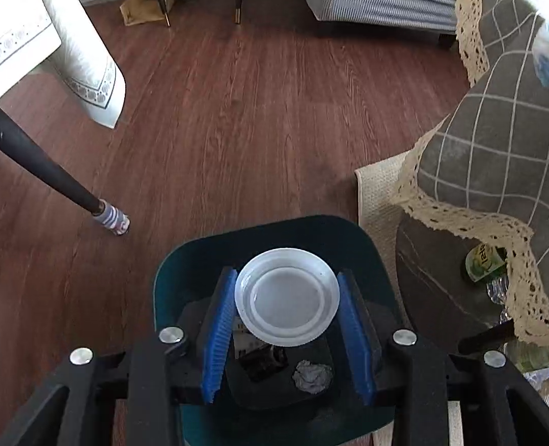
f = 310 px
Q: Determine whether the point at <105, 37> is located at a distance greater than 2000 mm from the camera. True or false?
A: false
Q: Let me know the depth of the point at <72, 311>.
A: 522 mm
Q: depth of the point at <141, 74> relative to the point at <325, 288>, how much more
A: 748 mm
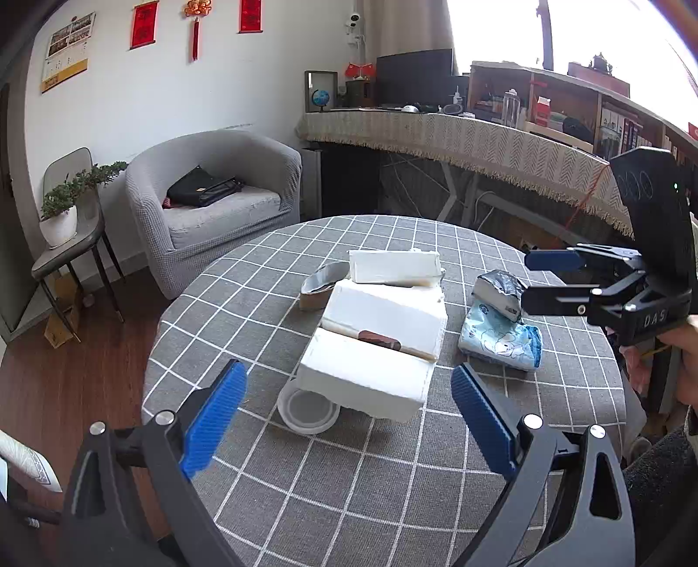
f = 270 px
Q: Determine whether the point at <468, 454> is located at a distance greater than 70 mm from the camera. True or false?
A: true
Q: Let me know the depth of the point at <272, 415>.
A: 157 mm
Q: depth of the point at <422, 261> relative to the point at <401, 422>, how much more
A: 53 mm
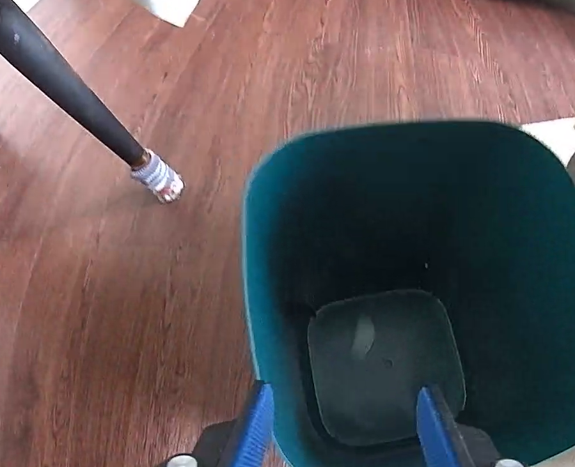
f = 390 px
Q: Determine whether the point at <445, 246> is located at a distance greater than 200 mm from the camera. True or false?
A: true
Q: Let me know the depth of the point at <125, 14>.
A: 964 mm
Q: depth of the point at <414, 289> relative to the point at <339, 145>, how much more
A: 217 mm
